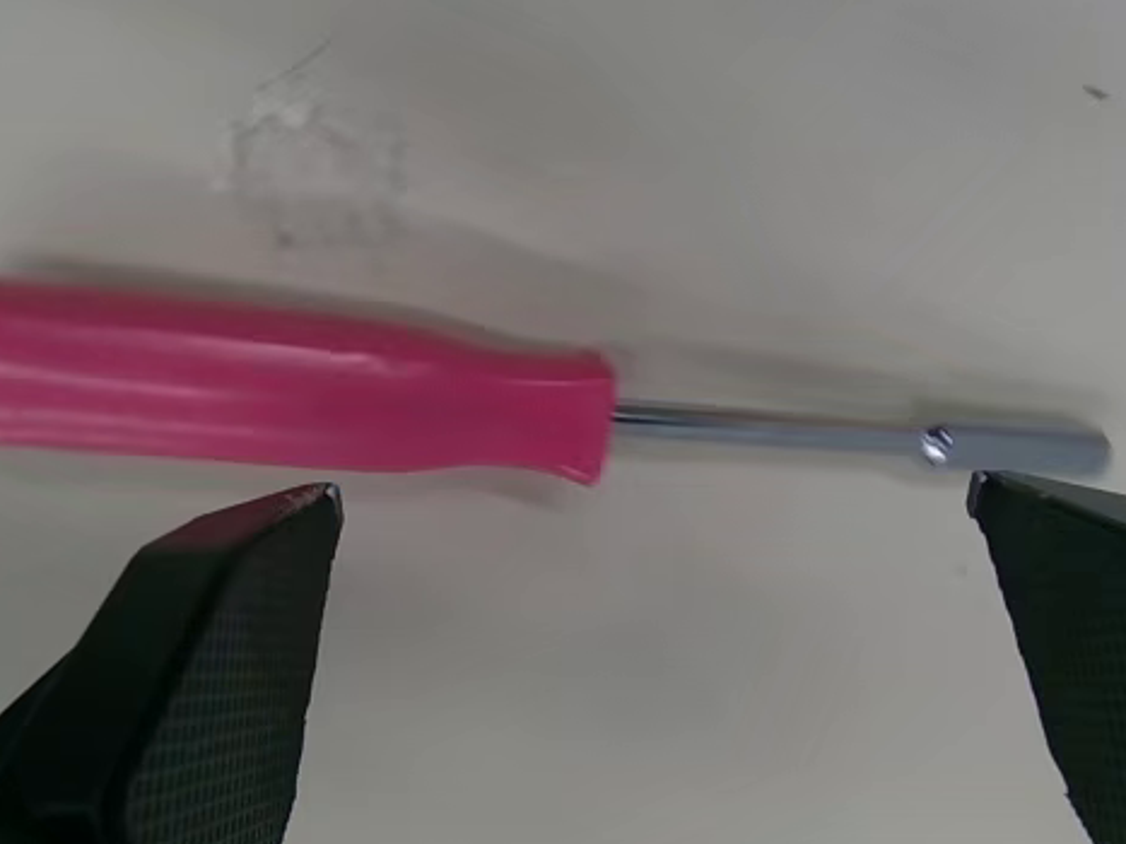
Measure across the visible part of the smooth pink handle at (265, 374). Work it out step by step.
Physical size ≈ 2.3 cm
Edge pixels: (258, 462), (271, 309)
Apparent size = √((271 − 258)² + (462 − 309)²) = 154 px
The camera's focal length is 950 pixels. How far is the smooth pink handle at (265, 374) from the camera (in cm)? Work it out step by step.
Depth = focal length × physical size ÷ apparent size = 950 × 2.3 ÷ 154 = 14.2 cm
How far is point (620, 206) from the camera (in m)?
0.144
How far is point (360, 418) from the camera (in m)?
0.140
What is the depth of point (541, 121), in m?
0.139
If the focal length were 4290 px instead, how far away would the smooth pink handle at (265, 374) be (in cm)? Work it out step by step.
Depth = focal length × physical size ÷ apparent size = 4290 × 2.3 ÷ 154 = 64.1 cm
